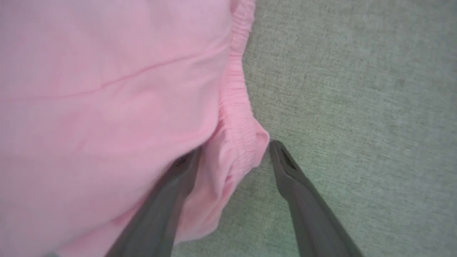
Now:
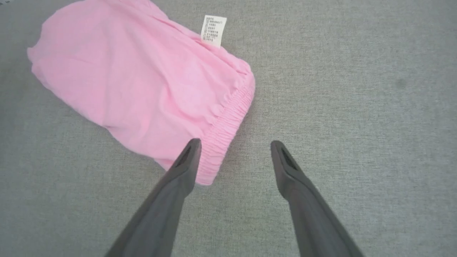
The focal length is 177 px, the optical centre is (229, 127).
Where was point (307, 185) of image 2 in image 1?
on the gripper
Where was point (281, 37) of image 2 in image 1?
[425, 34]
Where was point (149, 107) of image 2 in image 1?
[139, 138]
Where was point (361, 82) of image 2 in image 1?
out of view
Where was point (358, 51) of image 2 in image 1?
out of view
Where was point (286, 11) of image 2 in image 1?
out of view
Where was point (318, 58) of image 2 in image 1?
out of view
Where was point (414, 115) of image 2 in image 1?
out of view
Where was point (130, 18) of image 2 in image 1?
out of view
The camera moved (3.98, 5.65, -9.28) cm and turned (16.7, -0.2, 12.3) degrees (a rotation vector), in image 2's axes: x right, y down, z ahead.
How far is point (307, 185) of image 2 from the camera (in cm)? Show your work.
Same point in image 1: it moves with the camera, so can't triangulate
Depth ≈ 7.5 cm
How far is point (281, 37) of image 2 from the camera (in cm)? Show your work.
Same point in image 1: (425, 34)
Lens distortion: too large to triangulate
Depth ≈ 20.0 cm
